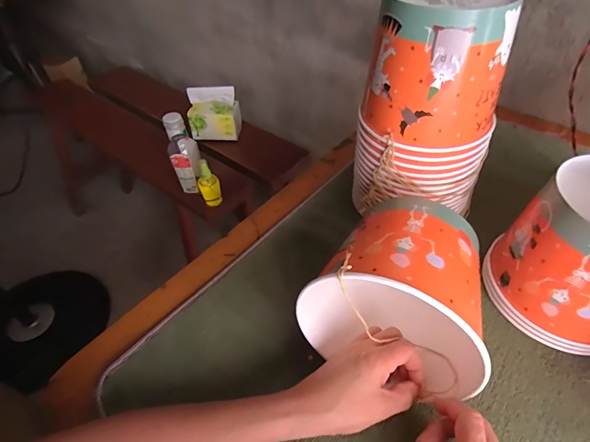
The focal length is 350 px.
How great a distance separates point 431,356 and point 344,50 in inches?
30.70

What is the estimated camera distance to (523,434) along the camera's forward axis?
1.026 ft

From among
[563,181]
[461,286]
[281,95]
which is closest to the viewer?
[461,286]

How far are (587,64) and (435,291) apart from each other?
1.983 feet

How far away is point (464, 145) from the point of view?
0.38 m

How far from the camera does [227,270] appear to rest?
46.6cm

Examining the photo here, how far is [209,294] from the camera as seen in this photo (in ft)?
1.46

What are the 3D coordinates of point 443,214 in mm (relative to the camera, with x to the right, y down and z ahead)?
(143, -6, 330)

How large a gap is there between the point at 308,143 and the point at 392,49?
748mm

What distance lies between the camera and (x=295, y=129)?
1101 millimetres

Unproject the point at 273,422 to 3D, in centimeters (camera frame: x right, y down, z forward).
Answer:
(-1.7, 16.1, 28.2)

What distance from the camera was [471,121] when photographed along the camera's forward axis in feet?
1.19

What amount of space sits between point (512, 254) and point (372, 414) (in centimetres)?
23.0

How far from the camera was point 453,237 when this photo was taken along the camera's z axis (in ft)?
1.02

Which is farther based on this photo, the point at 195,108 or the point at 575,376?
the point at 195,108

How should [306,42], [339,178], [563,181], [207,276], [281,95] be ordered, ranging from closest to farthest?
[563,181] → [207,276] → [339,178] → [306,42] → [281,95]

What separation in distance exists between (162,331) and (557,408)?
41.9 cm

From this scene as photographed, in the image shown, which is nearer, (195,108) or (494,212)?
(494,212)

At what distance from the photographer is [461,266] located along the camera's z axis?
0.944 feet

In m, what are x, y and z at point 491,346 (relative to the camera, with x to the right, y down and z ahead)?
(0.212, 0.135, 0.366)

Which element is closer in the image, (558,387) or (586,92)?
(558,387)

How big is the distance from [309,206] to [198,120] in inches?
23.50

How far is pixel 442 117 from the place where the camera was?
0.36 m
